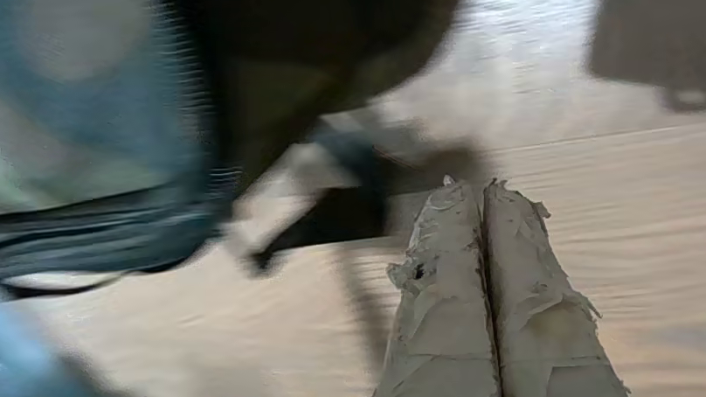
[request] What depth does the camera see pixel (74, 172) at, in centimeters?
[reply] Approximately 19.8 centimeters
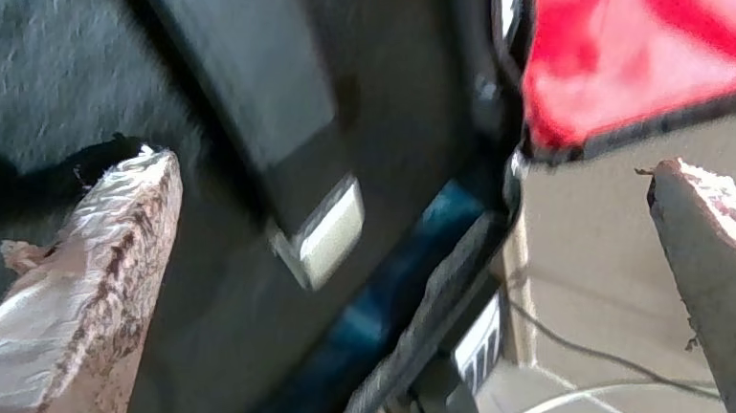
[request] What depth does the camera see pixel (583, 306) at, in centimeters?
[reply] Approximately 57.7 centimeters
